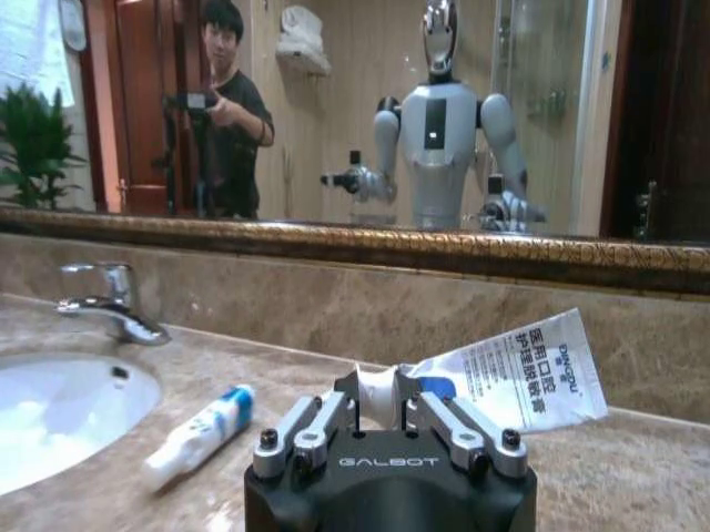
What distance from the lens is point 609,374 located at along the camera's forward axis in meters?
0.500

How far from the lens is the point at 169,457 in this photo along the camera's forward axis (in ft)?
1.216

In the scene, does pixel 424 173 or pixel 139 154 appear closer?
pixel 424 173

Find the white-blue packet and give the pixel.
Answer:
(514, 376)

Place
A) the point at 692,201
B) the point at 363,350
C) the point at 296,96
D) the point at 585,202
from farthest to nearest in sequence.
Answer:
the point at 296,96 > the point at 585,202 > the point at 692,201 > the point at 363,350

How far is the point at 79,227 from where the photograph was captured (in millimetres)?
825

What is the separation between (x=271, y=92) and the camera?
246.8cm

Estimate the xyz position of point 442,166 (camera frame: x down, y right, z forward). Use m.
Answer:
(-0.293, 0.307, 1.319)

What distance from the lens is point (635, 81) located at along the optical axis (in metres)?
1.345

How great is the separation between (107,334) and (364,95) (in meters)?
2.662

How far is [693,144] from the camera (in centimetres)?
112.9

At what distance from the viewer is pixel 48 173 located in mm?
1139

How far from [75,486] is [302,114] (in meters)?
2.720

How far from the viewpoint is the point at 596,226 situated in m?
1.638

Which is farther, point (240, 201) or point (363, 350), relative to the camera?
point (240, 201)

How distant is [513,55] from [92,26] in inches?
106.86

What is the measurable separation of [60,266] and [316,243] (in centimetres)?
70.0

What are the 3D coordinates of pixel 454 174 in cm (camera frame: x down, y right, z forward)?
(-27.7, 35.7, 134.1)
